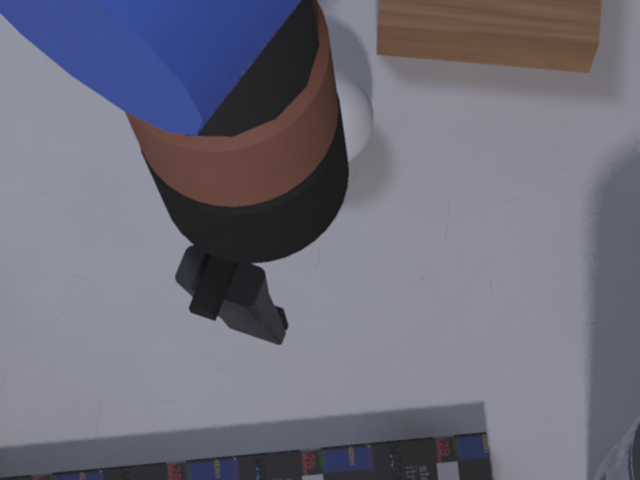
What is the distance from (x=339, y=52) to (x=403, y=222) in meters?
0.086

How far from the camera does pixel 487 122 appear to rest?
0.756 meters

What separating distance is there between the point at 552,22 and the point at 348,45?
3.74 inches

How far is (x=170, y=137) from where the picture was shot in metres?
0.435

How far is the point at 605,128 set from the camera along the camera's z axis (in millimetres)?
754

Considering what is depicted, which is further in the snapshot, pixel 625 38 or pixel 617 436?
pixel 625 38

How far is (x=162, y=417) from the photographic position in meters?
0.719

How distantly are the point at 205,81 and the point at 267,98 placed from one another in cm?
6.8

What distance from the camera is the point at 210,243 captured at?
1.667 ft

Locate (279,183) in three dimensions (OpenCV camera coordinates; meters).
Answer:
(-0.011, -0.016, 0.464)

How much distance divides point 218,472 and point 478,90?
0.210 meters

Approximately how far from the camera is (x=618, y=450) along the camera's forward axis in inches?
24.95

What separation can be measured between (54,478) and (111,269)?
98 mm

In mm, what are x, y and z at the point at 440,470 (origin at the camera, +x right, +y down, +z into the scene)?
(50, 95, 694)

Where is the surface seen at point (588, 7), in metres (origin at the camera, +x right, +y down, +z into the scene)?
(0.118, -0.102, 0.736)

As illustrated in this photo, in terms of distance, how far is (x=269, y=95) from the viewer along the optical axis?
418mm

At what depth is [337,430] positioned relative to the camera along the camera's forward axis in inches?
28.18

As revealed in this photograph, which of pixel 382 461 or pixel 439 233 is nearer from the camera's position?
pixel 382 461

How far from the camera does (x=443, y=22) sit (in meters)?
0.736

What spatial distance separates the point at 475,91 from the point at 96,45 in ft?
1.364
